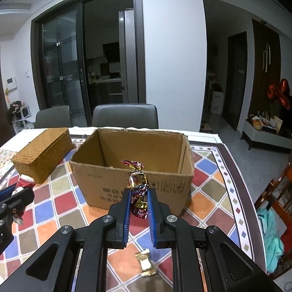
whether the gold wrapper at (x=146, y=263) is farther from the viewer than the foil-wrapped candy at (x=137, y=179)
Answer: yes
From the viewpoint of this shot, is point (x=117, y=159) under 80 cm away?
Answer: yes
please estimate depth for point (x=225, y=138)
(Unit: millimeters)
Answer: 2145 mm
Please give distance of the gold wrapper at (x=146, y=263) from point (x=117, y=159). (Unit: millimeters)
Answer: 286 mm
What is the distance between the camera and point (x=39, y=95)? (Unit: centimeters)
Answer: 145.0 cm
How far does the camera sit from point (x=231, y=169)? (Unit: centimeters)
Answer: 42.7 cm
